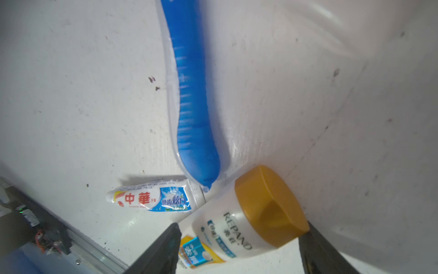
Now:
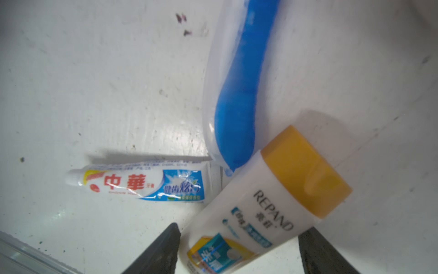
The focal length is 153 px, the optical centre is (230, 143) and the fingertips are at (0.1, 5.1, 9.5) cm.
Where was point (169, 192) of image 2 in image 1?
[165, 205]
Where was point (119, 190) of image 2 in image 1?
[134, 204]
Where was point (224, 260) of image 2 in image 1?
[200, 258]
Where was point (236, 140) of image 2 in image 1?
[199, 162]
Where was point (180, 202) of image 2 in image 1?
[174, 212]
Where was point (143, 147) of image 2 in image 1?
[149, 171]
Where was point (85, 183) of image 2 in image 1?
[115, 200]
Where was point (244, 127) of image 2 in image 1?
[203, 152]
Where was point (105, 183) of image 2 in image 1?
[126, 200]
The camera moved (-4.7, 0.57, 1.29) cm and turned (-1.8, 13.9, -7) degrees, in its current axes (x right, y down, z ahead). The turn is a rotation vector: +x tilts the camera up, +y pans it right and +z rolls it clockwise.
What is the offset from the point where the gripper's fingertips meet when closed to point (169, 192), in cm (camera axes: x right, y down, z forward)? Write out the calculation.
Match in image 1: (165, 205)
Lens distortion: small
Without the rotation = (165, 205) rotated by (1.8, -13.9, 7) degrees = (108, 197)
Disparity in x = 108 - 169 = -61 px
Pixels from centre = 108 - 230 = -122 px
Depth = (focal length × move right - pixels from centre × move ahead) / disparity = (153 × (-4.7) - (-122) × 1.29) / (-61) = (-719.1 - (-157.38)) / (-61) = -561.72 / (-61) = 9.2 cm
Right of the camera ≈ -3.7 cm
Down from the camera ≈ 2.8 cm
Offset = (right, down, depth) - fingertips = (-3.7, 2.8, 9.2) - (0.1, 5.1, 9.5) = (-3.8, -2.3, -0.3) cm
Between the fingers? no
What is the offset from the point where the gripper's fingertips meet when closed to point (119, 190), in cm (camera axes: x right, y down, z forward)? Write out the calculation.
Match in image 1: (134, 204)
Lens distortion: small
Without the rotation = (134, 204) rotated by (1.8, -13.9, 7) degrees = (65, 194)
Disparity in x = 65 - 119 = -54 px
Pixels from centre = 65 - 230 = -165 px
Depth = (focal length × move right - pixels from centre × move ahead) / disparity = (153 × (-4.7) - (-165) × 1.29) / (-54) = (-719.1 - (-212.85)) / (-54) = -506.25 / (-54) = 9.4 cm
Right of the camera ≈ -6.9 cm
Down from the camera ≈ 2.7 cm
Offset = (right, down, depth) - fingertips = (-6.9, 2.7, 9.4) - (0.1, 5.1, 9.5) = (-7.0, -2.4, -0.1) cm
Between the fingers? no
